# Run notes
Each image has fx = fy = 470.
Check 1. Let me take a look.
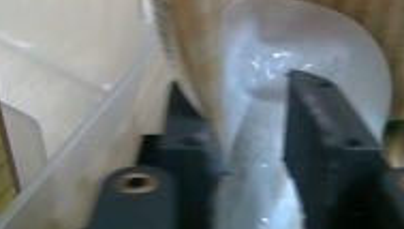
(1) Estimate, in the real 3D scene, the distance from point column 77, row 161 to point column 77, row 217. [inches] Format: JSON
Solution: {"answer_in": 1.0}
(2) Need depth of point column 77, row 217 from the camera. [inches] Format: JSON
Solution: {"answer_in": 8.4}
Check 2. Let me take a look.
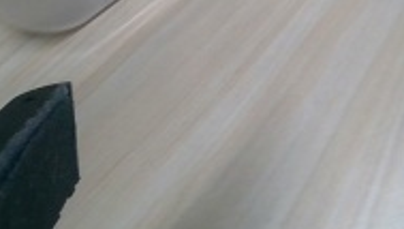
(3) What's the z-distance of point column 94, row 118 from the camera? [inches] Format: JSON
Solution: {"answer_in": 6.6}
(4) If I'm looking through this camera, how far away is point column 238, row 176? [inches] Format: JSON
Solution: {"answer_in": 6.7}
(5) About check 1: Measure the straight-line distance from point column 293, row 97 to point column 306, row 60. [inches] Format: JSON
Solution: {"answer_in": 0.6}
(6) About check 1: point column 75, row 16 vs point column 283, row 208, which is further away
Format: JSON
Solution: {"answer": "point column 75, row 16"}
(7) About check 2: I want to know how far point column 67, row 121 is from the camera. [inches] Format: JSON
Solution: {"answer_in": 3.3}
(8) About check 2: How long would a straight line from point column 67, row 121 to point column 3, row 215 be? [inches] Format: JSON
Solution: {"answer_in": 1.0}
